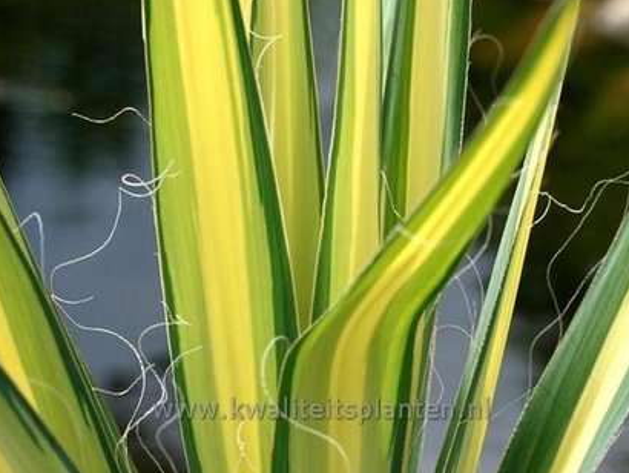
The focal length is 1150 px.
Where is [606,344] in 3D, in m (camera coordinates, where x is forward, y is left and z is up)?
(0.47, -0.12, -0.04)

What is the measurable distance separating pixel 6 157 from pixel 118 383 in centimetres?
70

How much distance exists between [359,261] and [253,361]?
0.19ft

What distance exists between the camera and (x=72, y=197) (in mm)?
1721

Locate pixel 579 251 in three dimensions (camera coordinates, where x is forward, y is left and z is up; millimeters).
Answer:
(1751, -402, -22)

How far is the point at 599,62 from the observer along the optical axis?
2.17 metres

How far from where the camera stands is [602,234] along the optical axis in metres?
1.73

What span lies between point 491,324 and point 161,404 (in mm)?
155

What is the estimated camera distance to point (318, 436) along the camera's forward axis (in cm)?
41

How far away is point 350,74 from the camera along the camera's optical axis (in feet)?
1.50

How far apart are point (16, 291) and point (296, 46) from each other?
17 centimetres

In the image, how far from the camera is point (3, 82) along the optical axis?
2013 millimetres

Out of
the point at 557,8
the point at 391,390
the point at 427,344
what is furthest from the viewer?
the point at 427,344

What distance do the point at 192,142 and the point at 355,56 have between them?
0.08 metres

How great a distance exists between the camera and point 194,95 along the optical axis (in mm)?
430

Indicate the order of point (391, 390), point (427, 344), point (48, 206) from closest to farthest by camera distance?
point (391, 390)
point (427, 344)
point (48, 206)

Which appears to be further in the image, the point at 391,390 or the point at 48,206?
the point at 48,206

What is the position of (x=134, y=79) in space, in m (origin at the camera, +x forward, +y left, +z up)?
(1.96, 0.31, 0.27)

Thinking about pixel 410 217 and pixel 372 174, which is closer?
pixel 410 217

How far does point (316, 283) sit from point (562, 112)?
1.67 meters

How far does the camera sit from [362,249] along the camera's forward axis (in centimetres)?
45

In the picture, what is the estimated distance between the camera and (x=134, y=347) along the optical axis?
1.73 feet

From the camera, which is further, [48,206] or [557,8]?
[48,206]
